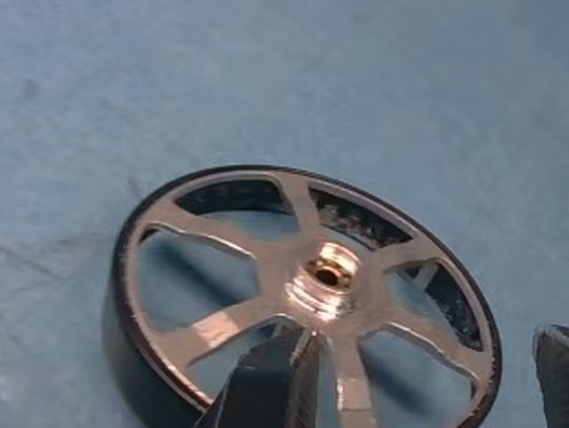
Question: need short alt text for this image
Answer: Spoked metal wheel-like part near gripper fingertips

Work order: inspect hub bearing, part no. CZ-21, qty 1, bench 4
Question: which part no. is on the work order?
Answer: CZ-21

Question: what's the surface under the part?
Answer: A scuffed blue surface

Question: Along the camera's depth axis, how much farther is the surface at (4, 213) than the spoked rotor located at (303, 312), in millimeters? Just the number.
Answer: 26

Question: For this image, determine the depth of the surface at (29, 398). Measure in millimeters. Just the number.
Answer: 143

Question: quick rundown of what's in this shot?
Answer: A round, spoked metal part with a dark rim and a raised center hub lies on a blue surface, with dark gripper fingertips at the lower edge of the frame.

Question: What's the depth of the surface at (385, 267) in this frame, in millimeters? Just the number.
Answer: 157

